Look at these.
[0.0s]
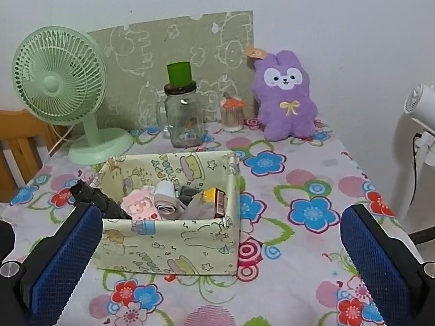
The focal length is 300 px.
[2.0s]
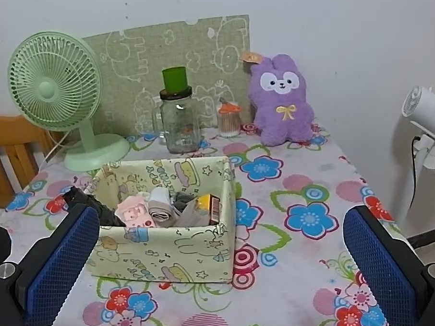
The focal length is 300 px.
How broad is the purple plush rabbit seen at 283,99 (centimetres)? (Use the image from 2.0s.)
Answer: 13.2 cm.
